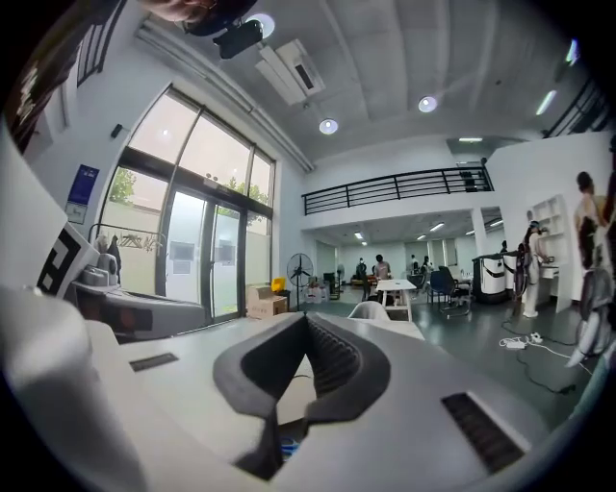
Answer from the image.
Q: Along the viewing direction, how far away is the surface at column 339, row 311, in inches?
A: around 124.3 in
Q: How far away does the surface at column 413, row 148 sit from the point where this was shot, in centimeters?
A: around 325.0 cm
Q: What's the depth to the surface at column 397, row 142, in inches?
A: around 136.9 in
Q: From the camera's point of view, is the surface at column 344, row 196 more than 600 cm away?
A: no
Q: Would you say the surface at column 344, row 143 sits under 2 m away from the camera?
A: no
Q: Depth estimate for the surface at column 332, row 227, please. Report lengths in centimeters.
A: around 423.7 cm
